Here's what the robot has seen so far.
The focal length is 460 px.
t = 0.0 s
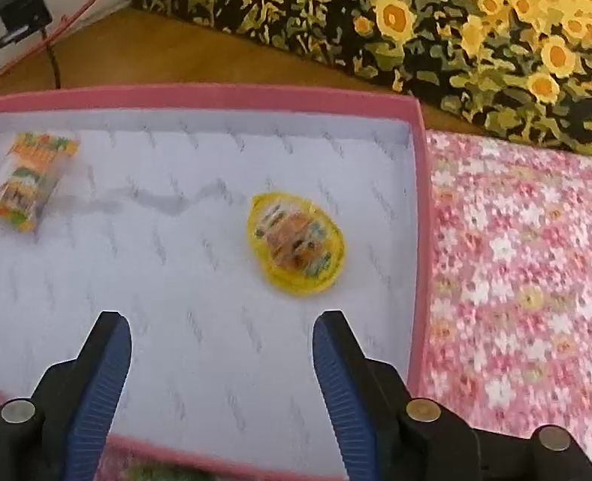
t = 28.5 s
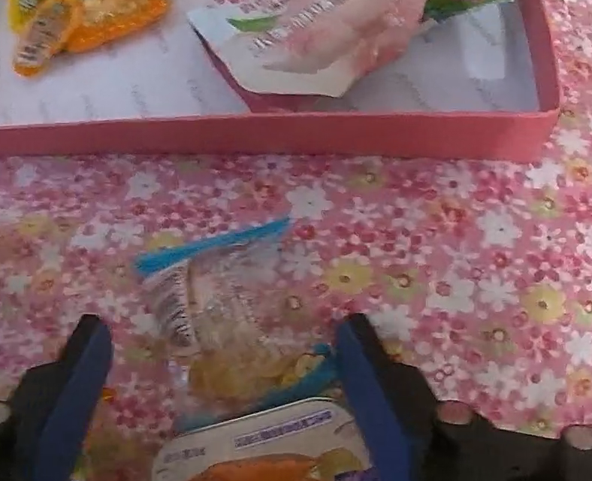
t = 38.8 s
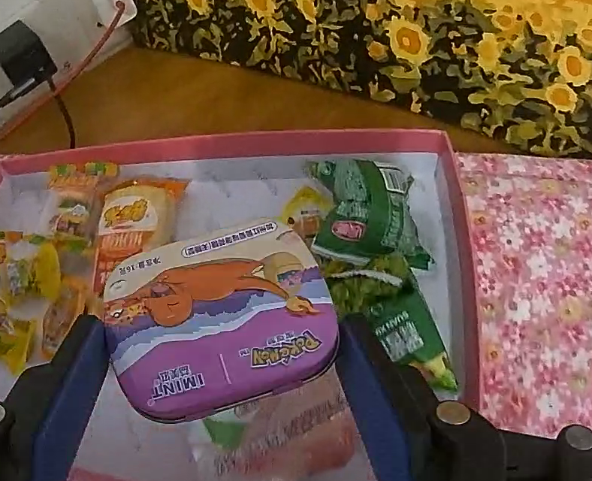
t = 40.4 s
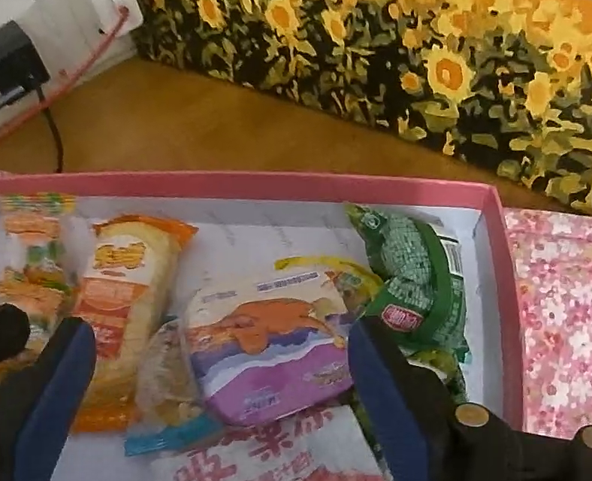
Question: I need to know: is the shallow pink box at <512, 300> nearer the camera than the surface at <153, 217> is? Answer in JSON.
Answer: {"estimate": true}

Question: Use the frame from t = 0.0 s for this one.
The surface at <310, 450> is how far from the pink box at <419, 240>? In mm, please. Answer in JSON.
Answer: {"estimate_mm": 96}

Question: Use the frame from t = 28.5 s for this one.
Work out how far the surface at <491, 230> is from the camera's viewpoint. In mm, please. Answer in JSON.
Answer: {"estimate_mm": 133}

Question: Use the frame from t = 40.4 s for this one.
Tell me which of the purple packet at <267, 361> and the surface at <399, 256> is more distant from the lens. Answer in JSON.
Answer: {"estimate": "surface at <399, 256>"}

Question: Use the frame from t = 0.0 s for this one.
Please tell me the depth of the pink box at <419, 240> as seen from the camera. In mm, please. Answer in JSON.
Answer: {"estimate_mm": 190}

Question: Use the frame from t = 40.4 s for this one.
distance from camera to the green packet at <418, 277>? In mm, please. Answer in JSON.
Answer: {"estimate_mm": 159}

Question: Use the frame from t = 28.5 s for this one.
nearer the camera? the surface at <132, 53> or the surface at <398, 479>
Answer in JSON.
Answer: {"estimate": "surface at <398, 479>"}

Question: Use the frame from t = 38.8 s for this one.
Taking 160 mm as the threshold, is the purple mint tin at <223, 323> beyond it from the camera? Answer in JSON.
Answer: {"estimate": false}

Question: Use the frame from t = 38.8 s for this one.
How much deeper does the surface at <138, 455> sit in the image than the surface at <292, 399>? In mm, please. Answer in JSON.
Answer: {"estimate_mm": 28}

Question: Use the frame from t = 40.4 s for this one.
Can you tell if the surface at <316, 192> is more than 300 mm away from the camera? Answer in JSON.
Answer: {"estimate": false}

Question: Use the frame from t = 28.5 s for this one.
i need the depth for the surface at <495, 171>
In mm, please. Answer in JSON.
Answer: {"estimate_mm": 139}

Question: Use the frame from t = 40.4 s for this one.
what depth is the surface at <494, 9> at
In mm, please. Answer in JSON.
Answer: {"estimate_mm": 190}

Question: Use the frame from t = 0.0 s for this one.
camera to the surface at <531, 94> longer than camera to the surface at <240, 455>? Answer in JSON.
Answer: {"estimate": true}

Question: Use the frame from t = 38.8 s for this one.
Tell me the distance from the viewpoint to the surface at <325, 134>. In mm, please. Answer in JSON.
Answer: {"estimate_mm": 229}

